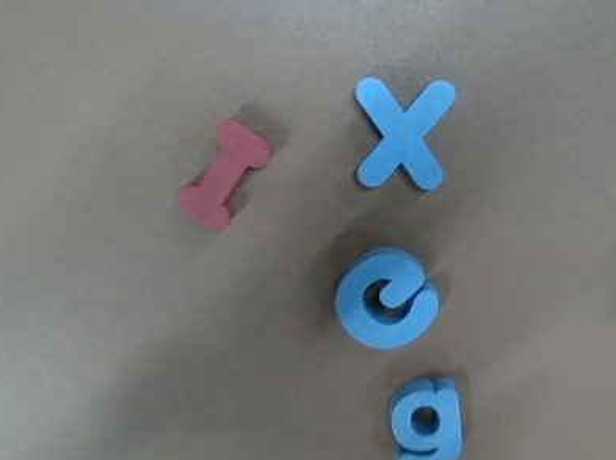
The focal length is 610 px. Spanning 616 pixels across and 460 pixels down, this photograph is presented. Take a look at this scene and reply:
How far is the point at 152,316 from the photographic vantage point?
0.208m

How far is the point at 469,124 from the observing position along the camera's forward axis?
0.186 m

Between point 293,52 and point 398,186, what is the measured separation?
0.051m

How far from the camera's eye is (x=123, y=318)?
20.9 centimetres

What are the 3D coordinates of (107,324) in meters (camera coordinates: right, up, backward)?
(-0.068, -0.032, -0.210)

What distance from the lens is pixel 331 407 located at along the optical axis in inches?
8.33

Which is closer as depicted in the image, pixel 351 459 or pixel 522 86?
pixel 522 86

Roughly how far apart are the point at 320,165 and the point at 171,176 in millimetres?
47

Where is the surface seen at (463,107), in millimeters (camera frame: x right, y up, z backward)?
(48, 37, -185)

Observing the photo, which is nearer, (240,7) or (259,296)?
(240,7)

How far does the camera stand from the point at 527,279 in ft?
0.643

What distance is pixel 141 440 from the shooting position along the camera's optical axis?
21.9cm

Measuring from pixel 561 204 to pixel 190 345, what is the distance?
0.433 ft

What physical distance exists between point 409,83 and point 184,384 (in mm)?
126

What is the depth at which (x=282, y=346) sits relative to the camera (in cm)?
20.7

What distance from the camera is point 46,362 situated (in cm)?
21.4

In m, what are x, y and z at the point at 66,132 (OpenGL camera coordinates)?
(-0.074, 0.030, -0.196)

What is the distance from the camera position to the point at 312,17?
0.599ft

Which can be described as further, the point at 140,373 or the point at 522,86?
the point at 140,373

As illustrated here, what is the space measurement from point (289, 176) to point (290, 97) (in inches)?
0.94

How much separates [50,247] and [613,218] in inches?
7.22
